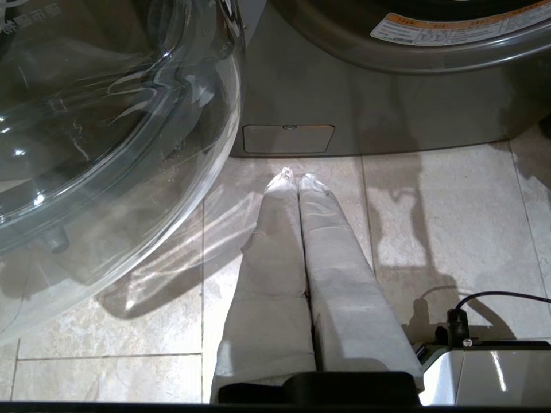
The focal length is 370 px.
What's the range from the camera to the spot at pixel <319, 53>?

48.1 centimetres

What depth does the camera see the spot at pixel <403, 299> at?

72.4 centimetres

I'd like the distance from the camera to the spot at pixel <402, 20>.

48.7 centimetres

